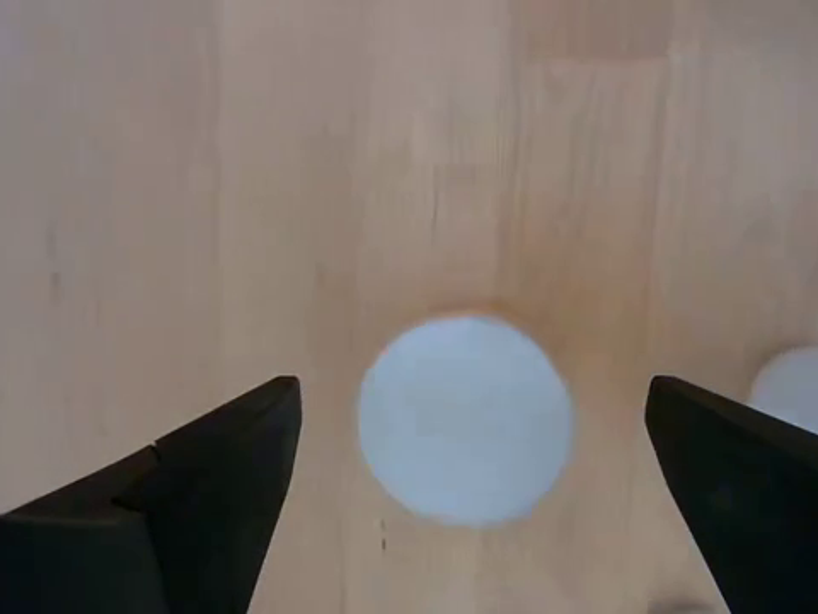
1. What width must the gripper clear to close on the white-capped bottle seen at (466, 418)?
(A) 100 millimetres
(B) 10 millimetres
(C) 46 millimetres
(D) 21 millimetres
C
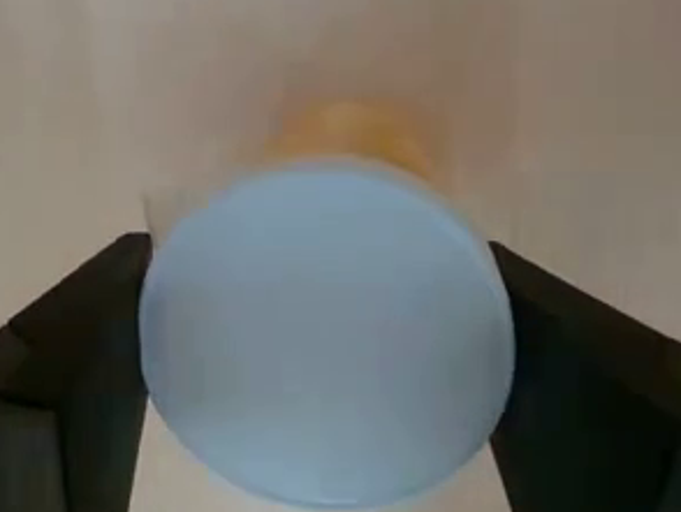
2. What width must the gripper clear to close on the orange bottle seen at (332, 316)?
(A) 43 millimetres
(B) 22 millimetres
A
